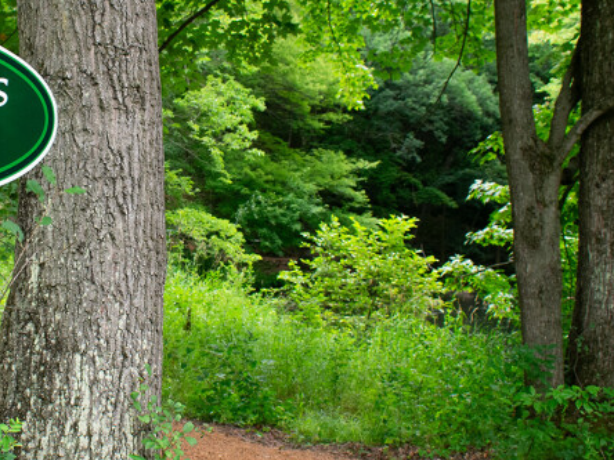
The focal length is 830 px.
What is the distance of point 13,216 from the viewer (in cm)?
314

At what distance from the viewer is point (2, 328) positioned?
298 cm

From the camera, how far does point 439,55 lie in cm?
930

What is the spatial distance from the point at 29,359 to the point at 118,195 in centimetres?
66

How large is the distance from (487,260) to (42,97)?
22172 millimetres

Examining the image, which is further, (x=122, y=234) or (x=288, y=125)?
(x=288, y=125)

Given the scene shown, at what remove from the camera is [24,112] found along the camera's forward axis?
1930 mm

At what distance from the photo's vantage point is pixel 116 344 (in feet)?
9.52

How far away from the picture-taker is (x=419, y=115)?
77.4 ft

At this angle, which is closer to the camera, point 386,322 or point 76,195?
point 76,195

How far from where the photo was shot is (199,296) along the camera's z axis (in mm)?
9652

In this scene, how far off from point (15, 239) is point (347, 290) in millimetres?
8603

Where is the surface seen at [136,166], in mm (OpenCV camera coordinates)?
(-623, -233, 2983)

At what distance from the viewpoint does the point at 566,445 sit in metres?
5.68

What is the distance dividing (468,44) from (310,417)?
183 inches

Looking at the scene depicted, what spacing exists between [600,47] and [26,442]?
4.88 meters

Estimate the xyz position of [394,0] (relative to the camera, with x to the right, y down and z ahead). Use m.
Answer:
(0.89, -2.45, 9.13)

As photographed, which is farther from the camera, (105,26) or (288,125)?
(288,125)

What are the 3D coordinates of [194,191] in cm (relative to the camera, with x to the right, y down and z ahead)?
(-251, -86, 1829)

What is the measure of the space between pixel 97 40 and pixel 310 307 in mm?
7472

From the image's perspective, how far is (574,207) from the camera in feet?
25.6

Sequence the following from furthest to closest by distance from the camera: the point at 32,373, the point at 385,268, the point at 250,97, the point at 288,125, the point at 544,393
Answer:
the point at 288,125
the point at 250,97
the point at 385,268
the point at 544,393
the point at 32,373

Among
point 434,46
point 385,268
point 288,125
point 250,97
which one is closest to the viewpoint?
point 434,46
